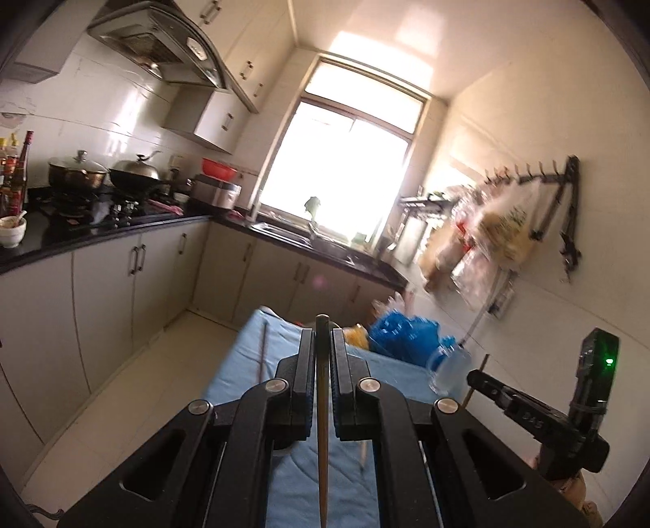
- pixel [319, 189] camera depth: 85 inches
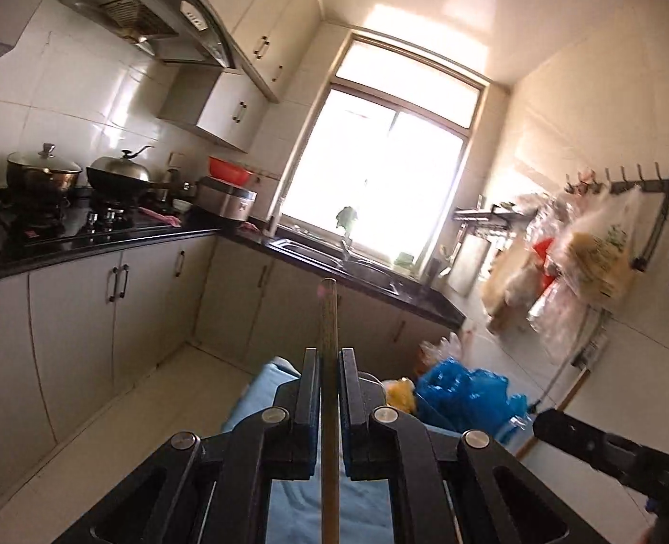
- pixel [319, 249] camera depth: 80 inches
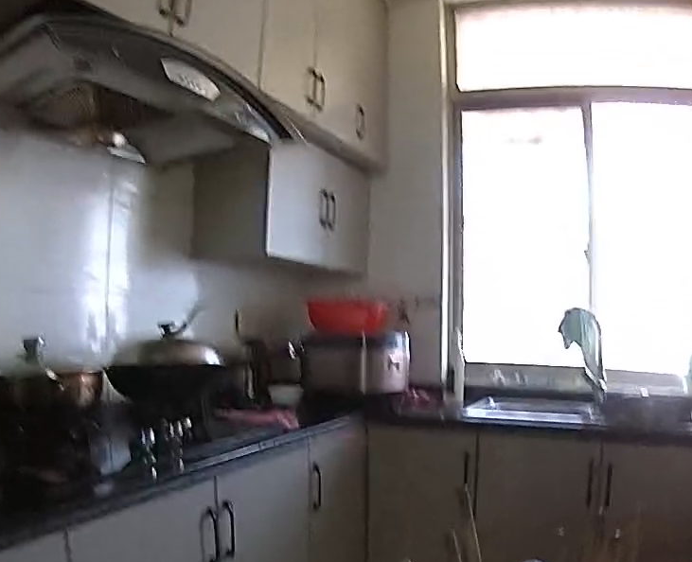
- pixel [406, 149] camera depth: 94 inches
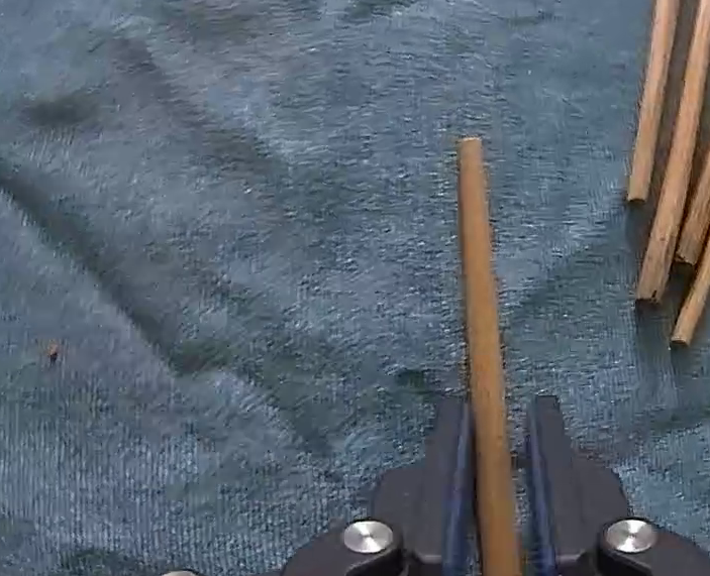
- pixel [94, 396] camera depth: 5 inches
